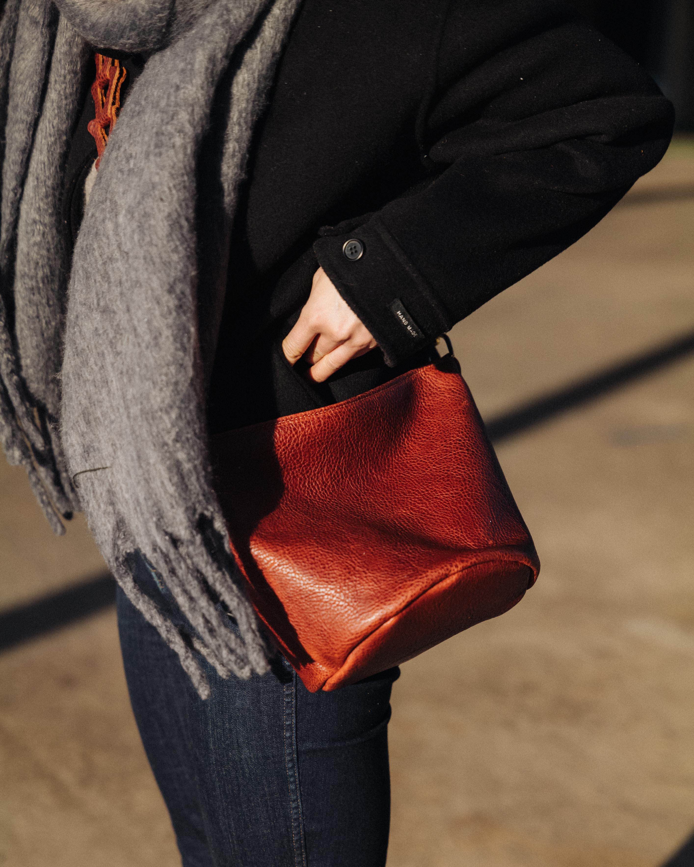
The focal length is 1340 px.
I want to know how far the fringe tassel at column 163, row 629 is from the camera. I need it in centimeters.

108.0 centimeters.

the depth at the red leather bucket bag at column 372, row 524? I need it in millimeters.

1049 millimeters.

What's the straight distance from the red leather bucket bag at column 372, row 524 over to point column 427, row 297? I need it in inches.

7.2 inches.

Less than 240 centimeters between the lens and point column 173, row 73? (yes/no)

Yes.

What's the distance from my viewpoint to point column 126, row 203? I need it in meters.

1.002 meters.

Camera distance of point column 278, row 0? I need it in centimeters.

101.3 centimeters.

